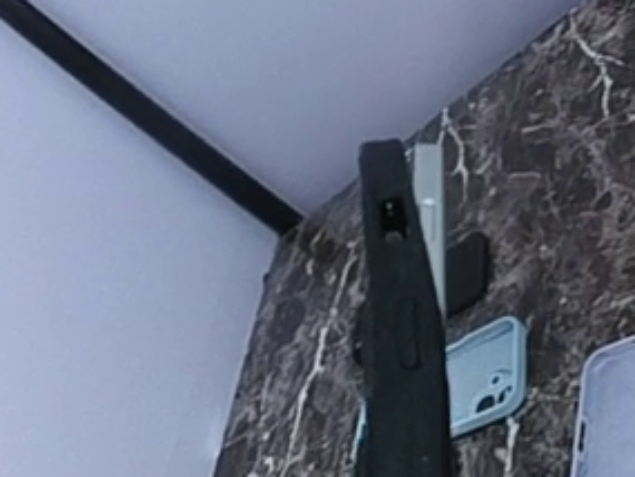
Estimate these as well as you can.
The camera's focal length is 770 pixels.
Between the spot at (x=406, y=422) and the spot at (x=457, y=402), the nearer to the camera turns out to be the spot at (x=406, y=422).
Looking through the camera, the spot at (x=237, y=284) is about 951 mm away.
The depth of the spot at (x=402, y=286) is 117 mm.
